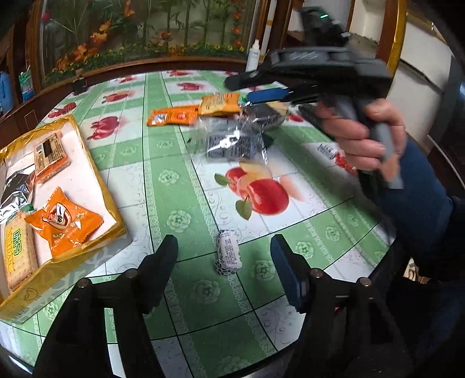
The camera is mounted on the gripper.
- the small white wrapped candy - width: 0.02 m
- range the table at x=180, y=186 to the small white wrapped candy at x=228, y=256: 0.10 m
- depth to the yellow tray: 0.14 m
